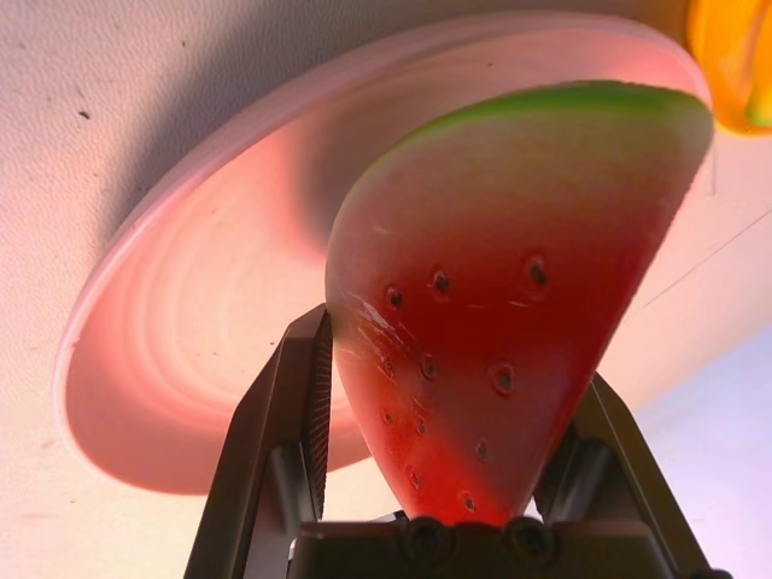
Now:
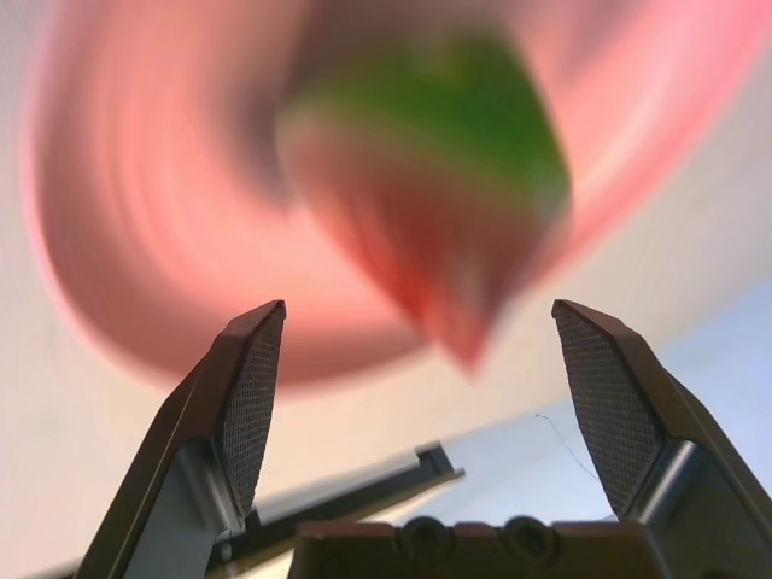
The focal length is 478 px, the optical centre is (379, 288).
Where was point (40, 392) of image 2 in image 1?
[21, 493]
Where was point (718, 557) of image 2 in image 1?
on the gripper
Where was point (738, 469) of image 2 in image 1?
on the gripper
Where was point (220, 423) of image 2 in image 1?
on the gripper
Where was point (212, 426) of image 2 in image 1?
on the gripper
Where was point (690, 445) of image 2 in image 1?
on the gripper
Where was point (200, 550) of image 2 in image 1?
on the gripper
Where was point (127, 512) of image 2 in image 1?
on the gripper
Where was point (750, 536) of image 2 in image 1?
on the gripper
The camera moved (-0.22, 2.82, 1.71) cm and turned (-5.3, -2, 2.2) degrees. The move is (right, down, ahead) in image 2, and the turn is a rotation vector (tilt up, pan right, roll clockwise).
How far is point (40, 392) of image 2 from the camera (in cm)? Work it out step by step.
In image 1: (21, 493)
Lens distortion: small
Corrected for the turn = (21, 493) rotated by (5.3, 2, -2.2) degrees = (65, 451)
Parallax in y = 451 - 392 = 59 px
Pixels from centre = 451 - 288 = 163 px
Depth = (focal length * move down - pixels from centre * move ahead) / parallax = (478 * 2.82 - 163 * 1.71) / 59 = (1347.96 - 278.73) / 59 = 1069.23 / 59 = 18.1 cm
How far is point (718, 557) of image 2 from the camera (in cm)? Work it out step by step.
In image 1: it moves with the camera, so can't triangulate
Estimated depth ~ 6.8 cm
